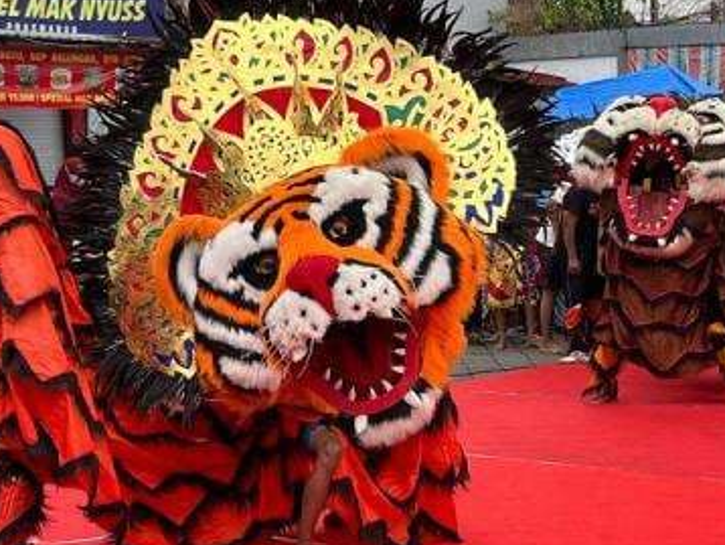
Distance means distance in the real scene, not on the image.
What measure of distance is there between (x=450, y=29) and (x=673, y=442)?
9.21ft

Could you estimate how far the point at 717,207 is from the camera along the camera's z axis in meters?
8.91

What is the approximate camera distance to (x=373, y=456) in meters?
5.29

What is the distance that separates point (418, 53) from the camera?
562 cm

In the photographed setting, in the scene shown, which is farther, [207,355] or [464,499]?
[464,499]

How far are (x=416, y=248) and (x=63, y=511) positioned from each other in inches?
78.3

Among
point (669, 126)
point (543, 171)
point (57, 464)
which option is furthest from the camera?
point (669, 126)

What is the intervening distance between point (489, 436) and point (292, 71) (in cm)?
296

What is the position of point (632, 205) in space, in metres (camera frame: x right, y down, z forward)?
(1.47, -0.36, 8.89)

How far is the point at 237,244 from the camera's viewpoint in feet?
16.1

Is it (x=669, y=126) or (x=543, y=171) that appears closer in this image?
(x=543, y=171)

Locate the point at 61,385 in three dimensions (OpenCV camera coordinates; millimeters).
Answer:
(-857, 323, 4727)

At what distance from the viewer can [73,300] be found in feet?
16.6

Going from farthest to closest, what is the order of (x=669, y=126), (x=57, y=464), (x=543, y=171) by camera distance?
(x=669, y=126), (x=543, y=171), (x=57, y=464)

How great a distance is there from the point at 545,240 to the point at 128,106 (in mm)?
7896

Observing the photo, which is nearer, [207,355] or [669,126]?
[207,355]

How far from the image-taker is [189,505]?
5.24 metres

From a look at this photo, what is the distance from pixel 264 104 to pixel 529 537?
67.0 inches

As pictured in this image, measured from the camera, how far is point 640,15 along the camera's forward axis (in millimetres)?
31144

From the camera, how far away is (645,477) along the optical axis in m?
6.70

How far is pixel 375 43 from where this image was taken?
219 inches

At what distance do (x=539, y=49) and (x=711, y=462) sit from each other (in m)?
17.5

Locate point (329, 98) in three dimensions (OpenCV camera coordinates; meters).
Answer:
(-0.11, -0.58, 5.46)
